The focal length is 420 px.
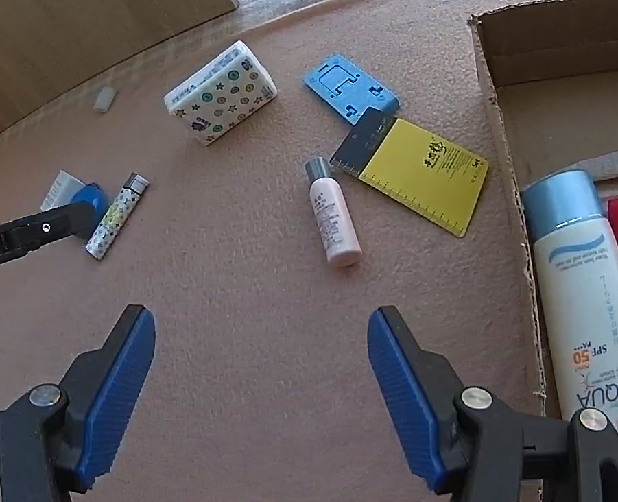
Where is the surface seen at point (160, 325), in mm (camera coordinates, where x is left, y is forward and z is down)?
(106, 290, 56)

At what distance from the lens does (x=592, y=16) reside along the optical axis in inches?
7.18

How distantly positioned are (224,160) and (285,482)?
0.233m

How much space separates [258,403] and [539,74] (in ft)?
0.892

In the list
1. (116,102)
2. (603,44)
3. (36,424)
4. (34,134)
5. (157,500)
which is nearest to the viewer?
(36,424)

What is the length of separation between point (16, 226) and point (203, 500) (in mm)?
200

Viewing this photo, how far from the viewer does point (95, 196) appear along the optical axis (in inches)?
13.63

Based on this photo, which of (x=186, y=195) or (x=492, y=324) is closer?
(x=492, y=324)

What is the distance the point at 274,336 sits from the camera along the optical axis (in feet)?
0.839

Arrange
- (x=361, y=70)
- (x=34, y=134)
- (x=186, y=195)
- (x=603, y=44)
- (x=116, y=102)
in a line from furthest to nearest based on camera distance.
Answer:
(x=34, y=134) → (x=116, y=102) → (x=186, y=195) → (x=361, y=70) → (x=603, y=44)

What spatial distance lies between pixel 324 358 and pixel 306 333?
0.75 inches

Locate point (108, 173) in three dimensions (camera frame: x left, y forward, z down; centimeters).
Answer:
(19.2, 37.1, -7.2)

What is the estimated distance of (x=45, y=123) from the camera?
0.468m

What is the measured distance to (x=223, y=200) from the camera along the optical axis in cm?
30.4

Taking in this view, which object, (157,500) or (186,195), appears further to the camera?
(186,195)

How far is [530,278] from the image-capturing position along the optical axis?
154 millimetres

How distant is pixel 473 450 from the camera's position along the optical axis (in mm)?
68

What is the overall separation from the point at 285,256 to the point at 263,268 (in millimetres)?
17

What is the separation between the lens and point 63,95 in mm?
476

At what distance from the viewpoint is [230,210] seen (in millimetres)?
300

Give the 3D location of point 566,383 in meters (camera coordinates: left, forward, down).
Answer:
(-0.118, 0.160, 0.063)

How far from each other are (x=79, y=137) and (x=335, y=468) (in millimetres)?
423

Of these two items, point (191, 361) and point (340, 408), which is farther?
point (191, 361)
